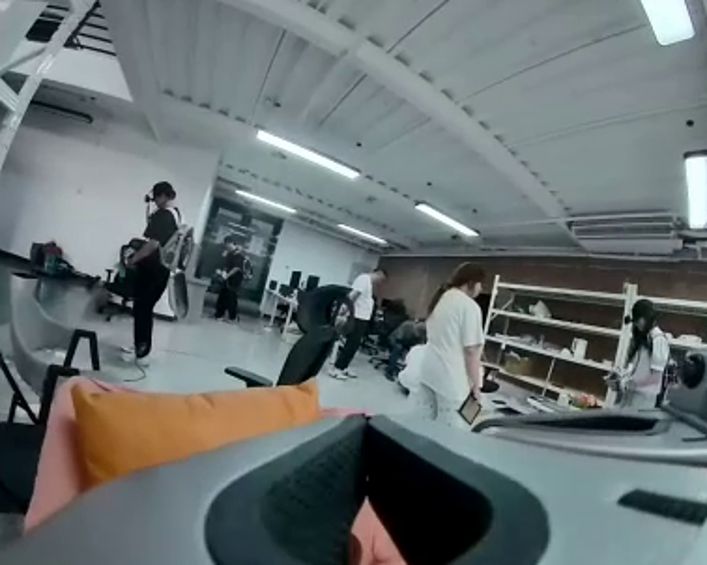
> Using depth, how far is the spot at pixel [260, 246] from the spot at pixel [223, 88]? In metres, please.
Approximately 2.85m.
> Of the spot at pixel [560, 313] and the spot at pixel [545, 118], which one is farther from the camera?
The spot at pixel [560, 313].
> Quick check: how far is the spot at pixel [560, 313] from the spot at pixel [154, 116]? In metres, please.
Approximately 6.22m.
> Please compare the spot at pixel [315, 232] and the spot at pixel [223, 88] and say which is nearer to the camera.
The spot at pixel [223, 88].
> What is the true 3D distance from the spot at pixel [545, 118] to the spot at pixel [315, 232]? In metres, please.
Approximately 4.00m.
> What's the camera's distance to the spot at pixel [154, 116]? In metres, please.
Approximately 2.89m.
